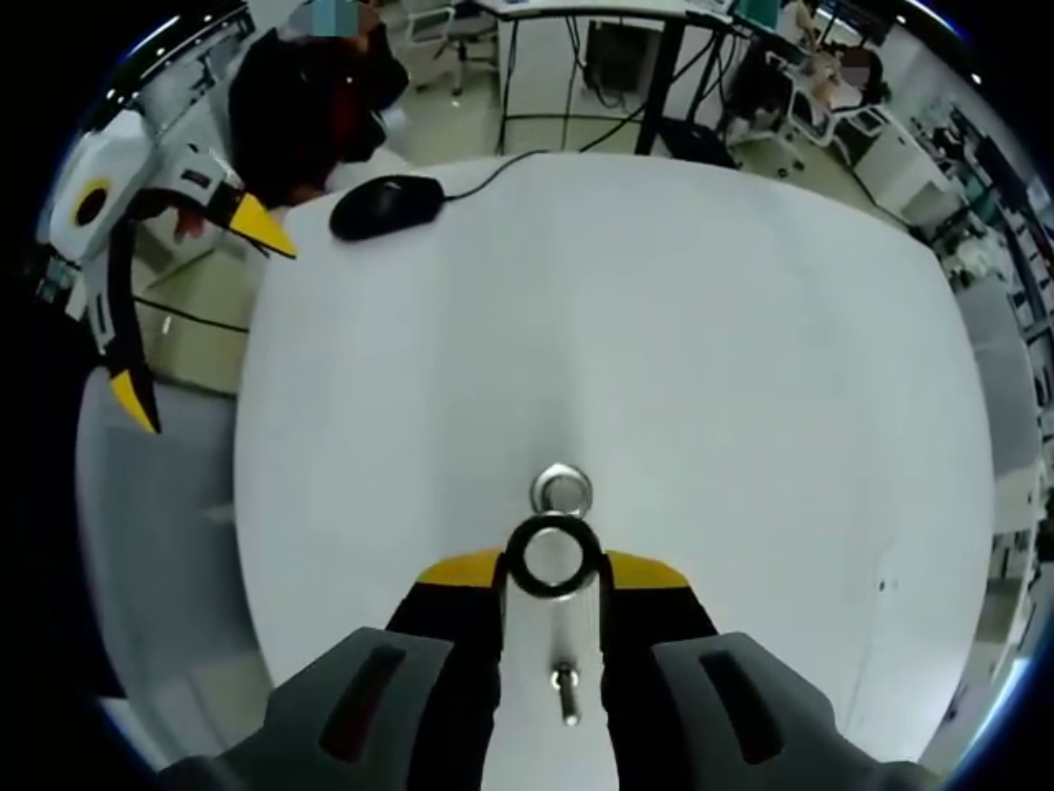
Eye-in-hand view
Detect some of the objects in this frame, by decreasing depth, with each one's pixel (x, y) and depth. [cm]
black computer mouse: [391, 203]; 24.1 cm
white desk: [768, 393]; 22.7 cm
silver metal bolt: [564, 678]; 16.6 cm

